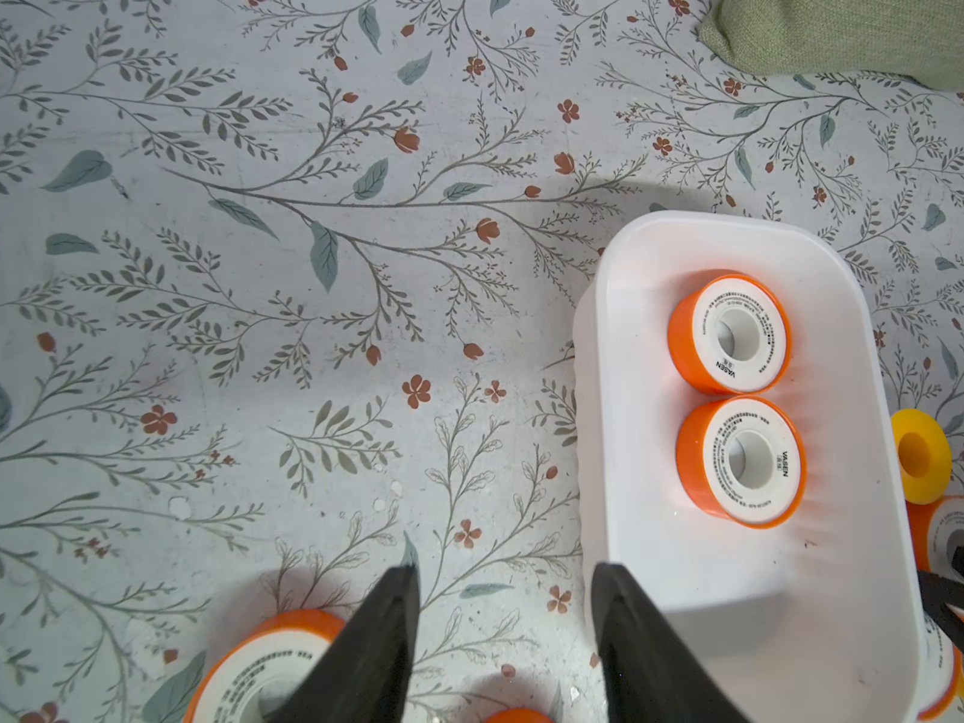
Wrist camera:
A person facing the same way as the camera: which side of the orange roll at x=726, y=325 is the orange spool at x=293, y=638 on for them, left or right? left
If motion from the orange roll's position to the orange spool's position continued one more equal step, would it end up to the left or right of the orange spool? left
